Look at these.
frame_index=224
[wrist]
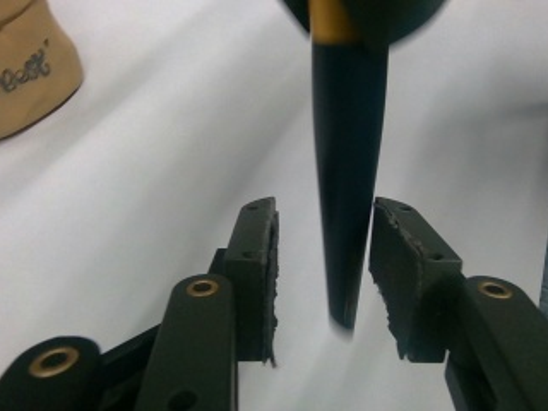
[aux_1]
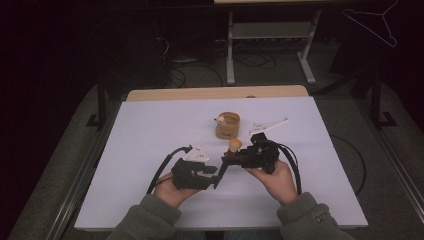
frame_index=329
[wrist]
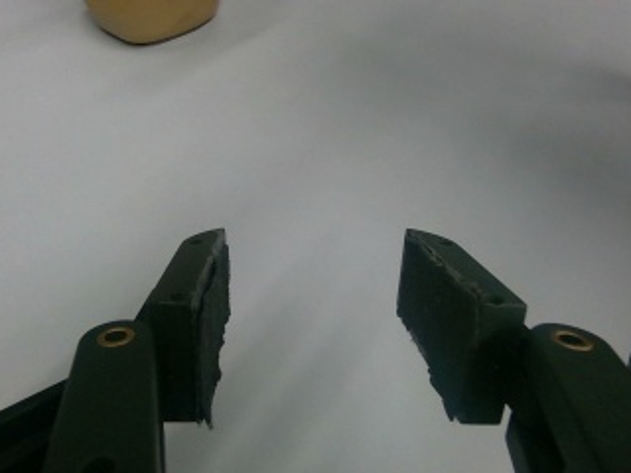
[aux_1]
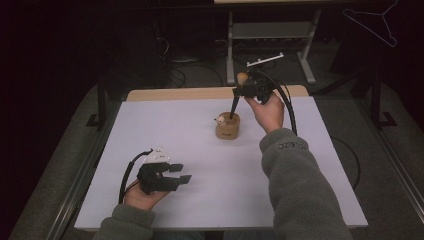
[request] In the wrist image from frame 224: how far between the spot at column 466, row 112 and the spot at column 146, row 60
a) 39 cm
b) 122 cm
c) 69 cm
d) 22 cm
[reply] d
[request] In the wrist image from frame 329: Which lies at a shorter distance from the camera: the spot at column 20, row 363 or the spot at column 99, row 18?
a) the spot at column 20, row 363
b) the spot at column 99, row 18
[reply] a
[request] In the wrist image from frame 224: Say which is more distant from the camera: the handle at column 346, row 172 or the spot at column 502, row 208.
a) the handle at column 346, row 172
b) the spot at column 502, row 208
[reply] b
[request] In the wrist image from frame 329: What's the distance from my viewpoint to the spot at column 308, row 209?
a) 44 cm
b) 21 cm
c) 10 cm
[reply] b
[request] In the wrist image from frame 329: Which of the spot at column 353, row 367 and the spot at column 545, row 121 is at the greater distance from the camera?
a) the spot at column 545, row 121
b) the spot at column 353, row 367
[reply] a
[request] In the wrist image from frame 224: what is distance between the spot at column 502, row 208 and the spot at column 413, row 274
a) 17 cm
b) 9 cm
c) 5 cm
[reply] a
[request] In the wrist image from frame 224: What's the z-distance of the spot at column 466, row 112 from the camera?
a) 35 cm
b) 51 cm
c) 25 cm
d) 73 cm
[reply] c
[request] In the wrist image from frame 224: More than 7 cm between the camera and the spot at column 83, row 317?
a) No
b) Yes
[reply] b
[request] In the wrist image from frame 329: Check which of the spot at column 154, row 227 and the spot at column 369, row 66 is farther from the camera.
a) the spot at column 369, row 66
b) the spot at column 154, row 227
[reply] a
